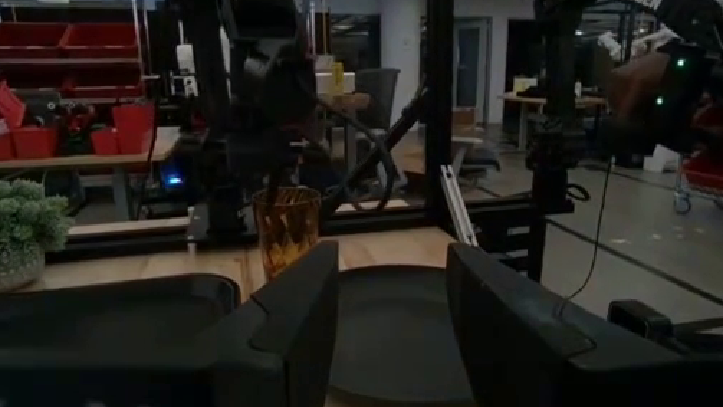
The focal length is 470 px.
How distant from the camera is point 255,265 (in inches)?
26.78

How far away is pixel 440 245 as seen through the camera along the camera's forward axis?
2.434ft

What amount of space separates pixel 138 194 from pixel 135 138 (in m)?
0.792

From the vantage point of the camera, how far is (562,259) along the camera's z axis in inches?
109.27

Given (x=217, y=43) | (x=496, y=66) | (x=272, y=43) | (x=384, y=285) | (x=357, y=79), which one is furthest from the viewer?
(x=496, y=66)

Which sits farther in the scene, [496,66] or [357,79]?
[496,66]

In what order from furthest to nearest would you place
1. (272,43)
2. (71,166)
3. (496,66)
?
(496,66) > (71,166) > (272,43)

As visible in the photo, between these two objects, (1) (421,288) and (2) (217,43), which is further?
(2) (217,43)

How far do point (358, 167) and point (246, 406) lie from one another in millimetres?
779

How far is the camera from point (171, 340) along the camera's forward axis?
480 millimetres

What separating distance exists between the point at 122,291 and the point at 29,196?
20.1 centimetres

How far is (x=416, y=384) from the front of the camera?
401 millimetres

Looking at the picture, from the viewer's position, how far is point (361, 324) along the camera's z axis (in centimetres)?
49.8

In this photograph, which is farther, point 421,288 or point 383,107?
point 383,107

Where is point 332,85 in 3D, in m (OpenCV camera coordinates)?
(-0.146, -0.598, 2.339)

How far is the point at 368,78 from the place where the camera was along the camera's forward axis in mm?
2527

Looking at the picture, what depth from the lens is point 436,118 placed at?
0.793m

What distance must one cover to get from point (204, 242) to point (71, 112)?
199.7 cm

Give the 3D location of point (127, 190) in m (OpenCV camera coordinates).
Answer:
(-1.343, -0.075, 2.644)

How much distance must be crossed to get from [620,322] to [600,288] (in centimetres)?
221.9

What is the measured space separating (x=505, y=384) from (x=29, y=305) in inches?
24.17

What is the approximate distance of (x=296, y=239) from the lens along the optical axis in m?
0.586

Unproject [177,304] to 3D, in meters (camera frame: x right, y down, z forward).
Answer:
(-0.217, 0.118, 0.550)
